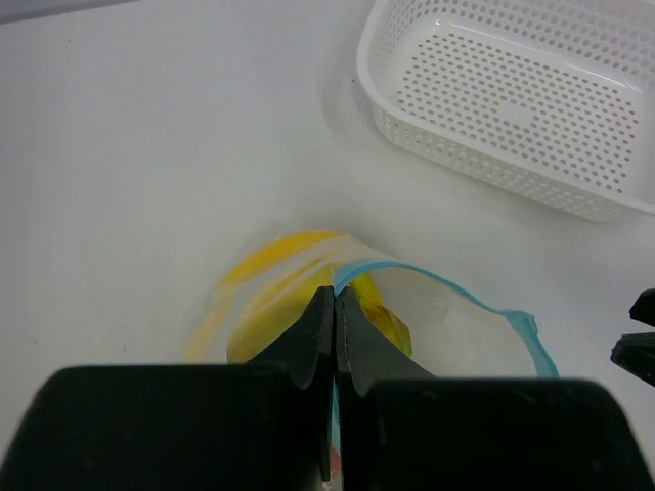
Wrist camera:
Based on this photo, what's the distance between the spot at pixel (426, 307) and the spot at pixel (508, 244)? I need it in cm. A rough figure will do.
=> Close to 11 cm.
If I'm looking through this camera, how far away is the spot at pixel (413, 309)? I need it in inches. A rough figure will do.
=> Somewhere near 15 in.
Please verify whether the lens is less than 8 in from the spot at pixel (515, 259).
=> No
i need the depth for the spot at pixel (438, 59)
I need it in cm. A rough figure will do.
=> Looks like 47 cm.
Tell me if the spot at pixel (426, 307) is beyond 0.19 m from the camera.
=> Yes
